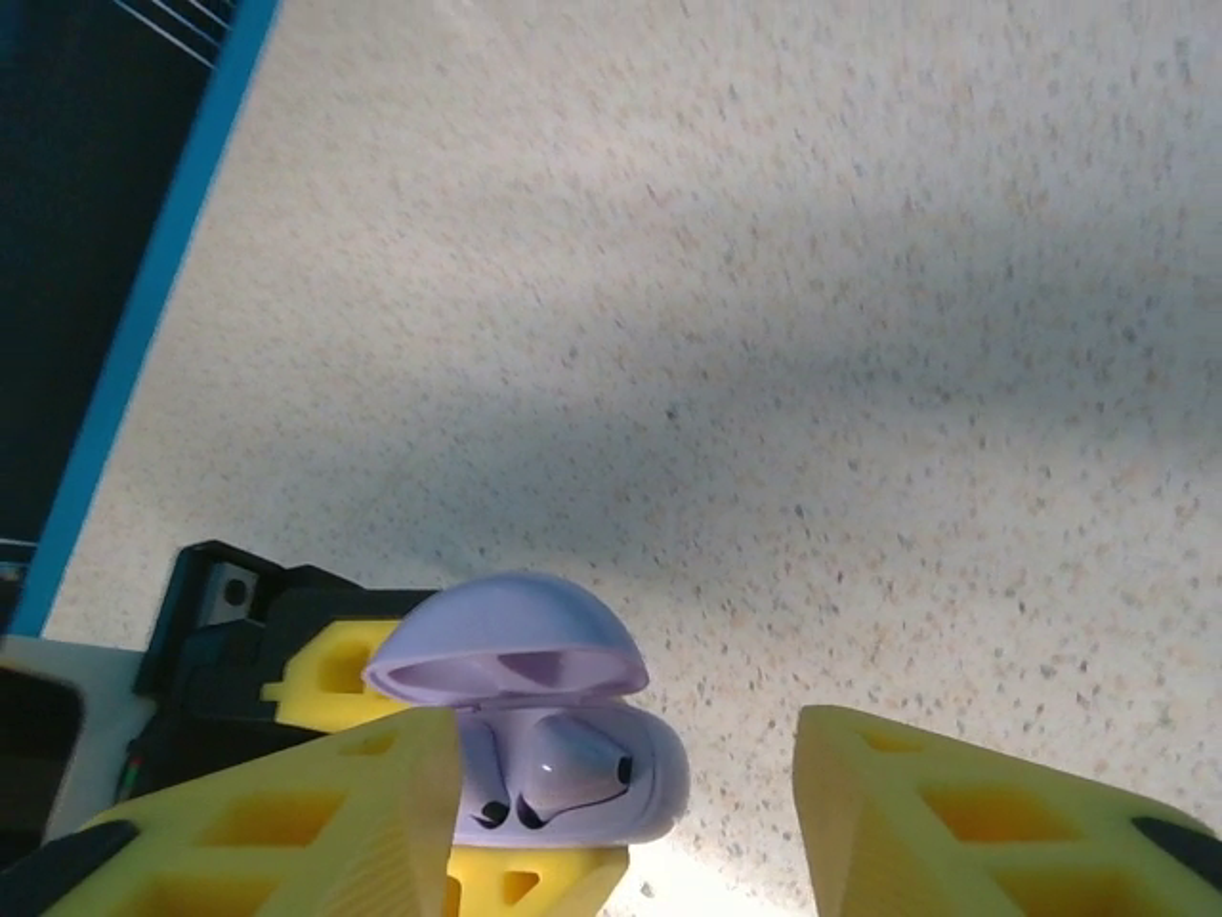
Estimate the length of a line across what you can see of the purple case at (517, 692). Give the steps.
True span ~ 4.4 cm
Edge pixels: (458, 586), (602, 845)
Span in pixels = sqrt((602 - 458)**2 + (845 - 586)**2) = 296 px
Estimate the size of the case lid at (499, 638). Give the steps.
True span ~ 3.9 cm
Edge pixels: (380, 646), (624, 630)
Span in pixels = sqrt((624 - 380)**2 + (646 - 630)**2) = 245 px
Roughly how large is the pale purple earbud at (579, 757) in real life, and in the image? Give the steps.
True span ~ 1.5 cm
Edge pixels: (519, 781), (615, 743)
Span in pixels = sqrt((615 - 519)**2 + (781 - 743)**2) = 103 px
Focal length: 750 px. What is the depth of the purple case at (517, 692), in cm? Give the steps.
Distance from the camera = focal length * true span / span in pixels = 750 * 4.4 / 296 = 11.1 cm
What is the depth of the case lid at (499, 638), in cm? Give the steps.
Distance from the camera = focal length * true span / span in pixels = 750 * 3.9 / 245 = 11.9 cm
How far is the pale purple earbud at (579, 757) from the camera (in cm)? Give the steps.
Distance from the camera = focal length * true span / span in pixels = 750 * 1.5 / 103 = 10.9 cm
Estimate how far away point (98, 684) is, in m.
0.149
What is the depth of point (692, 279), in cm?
33.6
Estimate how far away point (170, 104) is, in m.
0.619
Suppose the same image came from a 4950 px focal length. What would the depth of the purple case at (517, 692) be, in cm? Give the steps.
Distance from the camera = focal length * true span / span in pixels = 4950 * 4.4 / 296 = 73.6 cm
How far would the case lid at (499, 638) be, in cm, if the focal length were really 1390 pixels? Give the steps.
Distance from the camera = focal length * true span / span in pixels = 1390 * 3.9 / 245 = 22.1 cm
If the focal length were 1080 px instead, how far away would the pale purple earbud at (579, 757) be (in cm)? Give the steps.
Distance from the camera = focal length * true span / span in pixels = 1080 * 1.5 / 103 = 15.7 cm
